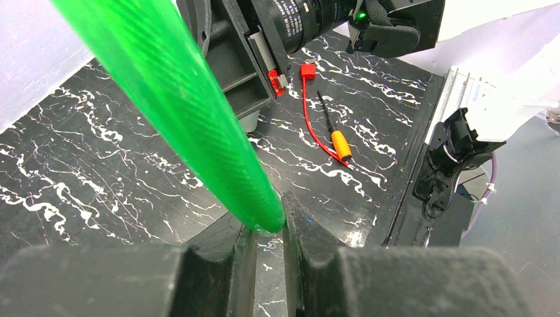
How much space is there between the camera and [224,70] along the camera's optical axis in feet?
0.690

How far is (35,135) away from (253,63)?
56.5 cm

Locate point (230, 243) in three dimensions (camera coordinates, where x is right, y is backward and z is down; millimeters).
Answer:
(-12, -78, 22)

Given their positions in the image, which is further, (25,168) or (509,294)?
(25,168)

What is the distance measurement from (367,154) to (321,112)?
134 mm

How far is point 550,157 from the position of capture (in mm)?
622

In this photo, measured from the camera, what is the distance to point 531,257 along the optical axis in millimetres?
519

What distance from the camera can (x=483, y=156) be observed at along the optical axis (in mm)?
460

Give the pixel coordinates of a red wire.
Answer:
[305, 111]

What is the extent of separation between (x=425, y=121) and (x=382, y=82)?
0.135 meters

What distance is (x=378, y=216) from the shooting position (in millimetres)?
534

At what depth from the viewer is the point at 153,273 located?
0.032 m

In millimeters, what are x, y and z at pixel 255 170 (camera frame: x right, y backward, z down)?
(-5, -72, 2)

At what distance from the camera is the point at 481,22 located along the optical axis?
25.5 cm

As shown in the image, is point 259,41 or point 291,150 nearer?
point 259,41

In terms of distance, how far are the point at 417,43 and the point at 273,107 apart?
0.392m

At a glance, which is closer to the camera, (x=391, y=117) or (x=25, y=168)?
(x=25, y=168)

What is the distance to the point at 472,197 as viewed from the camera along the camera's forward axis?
1.842ft
